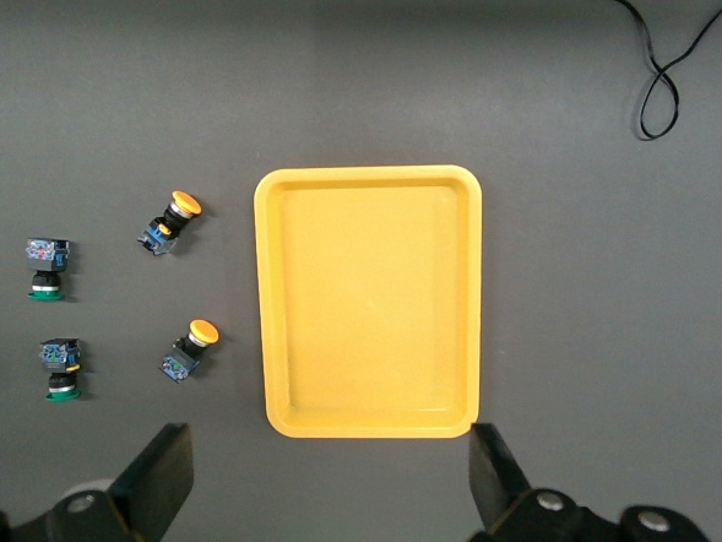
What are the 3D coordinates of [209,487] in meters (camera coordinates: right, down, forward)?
(-0.212, 0.302, 0.652)

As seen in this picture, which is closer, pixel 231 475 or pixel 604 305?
pixel 604 305

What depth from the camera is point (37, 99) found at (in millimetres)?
585

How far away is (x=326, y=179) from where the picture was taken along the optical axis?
1.809ft

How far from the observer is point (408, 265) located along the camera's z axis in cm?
59.0

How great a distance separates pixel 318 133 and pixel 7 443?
615mm

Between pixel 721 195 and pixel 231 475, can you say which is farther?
pixel 231 475

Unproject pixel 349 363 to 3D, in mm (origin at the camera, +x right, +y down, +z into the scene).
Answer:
(-15, 119, 612)

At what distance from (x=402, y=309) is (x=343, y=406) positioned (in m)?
0.15

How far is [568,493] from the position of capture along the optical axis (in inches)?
24.72

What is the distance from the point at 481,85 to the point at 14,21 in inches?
22.61

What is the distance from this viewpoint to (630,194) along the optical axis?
1.864ft

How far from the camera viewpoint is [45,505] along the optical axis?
0.67m

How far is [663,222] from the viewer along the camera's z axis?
57.1cm

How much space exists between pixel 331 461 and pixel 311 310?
8.28 inches

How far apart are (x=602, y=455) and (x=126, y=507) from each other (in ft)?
2.15

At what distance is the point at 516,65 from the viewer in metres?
0.55

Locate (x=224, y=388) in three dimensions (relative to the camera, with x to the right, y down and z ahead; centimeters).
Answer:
(-18.2, 15.7, 62.9)

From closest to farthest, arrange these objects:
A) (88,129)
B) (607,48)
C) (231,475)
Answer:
1. (607,48)
2. (88,129)
3. (231,475)

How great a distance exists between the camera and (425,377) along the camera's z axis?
610 millimetres

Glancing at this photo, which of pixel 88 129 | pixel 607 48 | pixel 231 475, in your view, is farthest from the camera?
pixel 231 475

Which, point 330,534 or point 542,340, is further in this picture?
point 330,534

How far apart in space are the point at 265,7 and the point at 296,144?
0.530ft
